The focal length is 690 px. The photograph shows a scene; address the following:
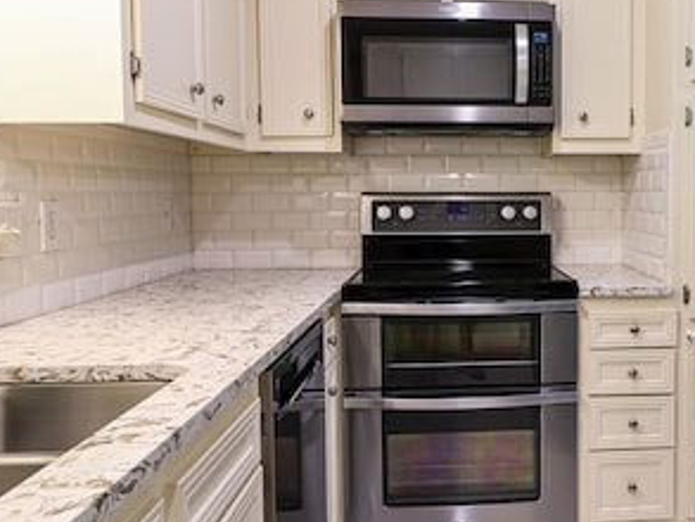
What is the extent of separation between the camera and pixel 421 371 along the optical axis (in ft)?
7.79

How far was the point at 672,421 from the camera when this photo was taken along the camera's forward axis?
2.29 metres

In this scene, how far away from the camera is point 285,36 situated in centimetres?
270

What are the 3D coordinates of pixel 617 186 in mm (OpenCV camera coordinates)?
(1174, -324, 2816)

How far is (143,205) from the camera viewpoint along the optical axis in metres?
2.58

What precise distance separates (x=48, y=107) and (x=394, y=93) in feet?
3.88

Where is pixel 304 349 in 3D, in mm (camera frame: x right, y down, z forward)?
(-92, 227, 1851)

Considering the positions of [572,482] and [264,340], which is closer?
[264,340]

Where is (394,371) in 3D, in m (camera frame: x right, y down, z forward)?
(0.18, 0.37, 2.38)

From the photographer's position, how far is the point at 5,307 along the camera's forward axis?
5.92 ft

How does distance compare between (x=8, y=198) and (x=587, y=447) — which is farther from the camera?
(x=587, y=447)

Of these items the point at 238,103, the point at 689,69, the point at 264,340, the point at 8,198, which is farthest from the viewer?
the point at 238,103

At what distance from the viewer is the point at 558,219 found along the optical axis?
2.86 m

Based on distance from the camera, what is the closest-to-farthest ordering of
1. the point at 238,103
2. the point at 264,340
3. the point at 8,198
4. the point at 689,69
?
the point at 264,340 → the point at 8,198 → the point at 689,69 → the point at 238,103

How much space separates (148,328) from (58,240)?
492 millimetres

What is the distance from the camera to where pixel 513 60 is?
2.43 metres

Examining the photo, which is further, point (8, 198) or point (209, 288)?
point (209, 288)

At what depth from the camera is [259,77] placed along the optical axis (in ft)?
8.98

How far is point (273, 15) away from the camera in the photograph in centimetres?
269

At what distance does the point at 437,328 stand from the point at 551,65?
3.40 feet

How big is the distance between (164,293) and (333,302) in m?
0.51

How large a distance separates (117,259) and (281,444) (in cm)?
100

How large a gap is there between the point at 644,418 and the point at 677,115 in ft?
3.53
